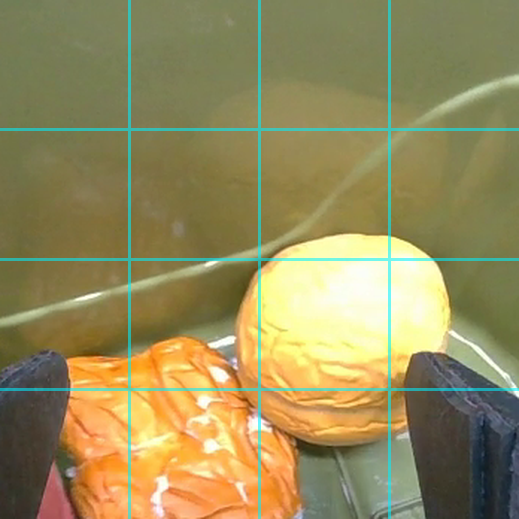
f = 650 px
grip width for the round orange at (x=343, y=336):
2.2 inches
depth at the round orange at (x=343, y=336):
6.3 inches
